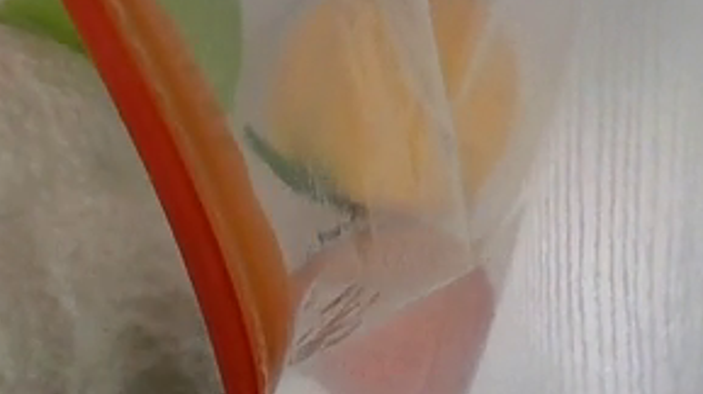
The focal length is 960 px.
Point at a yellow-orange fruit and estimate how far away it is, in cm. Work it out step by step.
Pixel: (361, 110)
Edges: (303, 15), (503, 154)
Size in the image = √((503 - 303)² + (154 - 15)²) = 244 px
Physical size ≈ 9.1 cm
Distance = focal length × physical size / size in the image = 960 × 9.1 / 244 = 35.8 cm
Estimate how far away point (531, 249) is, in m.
0.370
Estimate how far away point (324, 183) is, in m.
0.358
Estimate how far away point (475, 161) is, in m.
0.360
